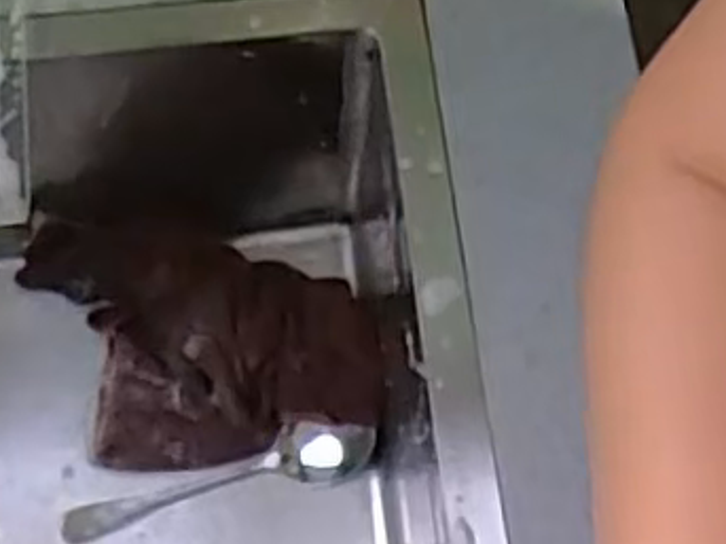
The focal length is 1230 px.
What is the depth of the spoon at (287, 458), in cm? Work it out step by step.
Opposite edges: (64, 515), (378, 439)
Actual size across the line of sight ≈ 18.3 cm
Size in the image = sqrt((378 - 64)^2 + (515 - 439)^2) = 323 px
Distance from the camera = focal length * actual size / size in the image = 1230 * 18.3 / 323 = 69.7 cm
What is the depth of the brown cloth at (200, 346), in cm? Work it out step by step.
Opposite edges: (19, 285), (370, 304)
Actual size across the line of sight ≈ 20.7 cm
Size in the image = sqrt((370 - 19)^2 + (304 - 285)^2) = 352 px
Distance from the camera = focal length * actual size / size in the image = 1230 * 20.7 / 352 = 72.3 cm
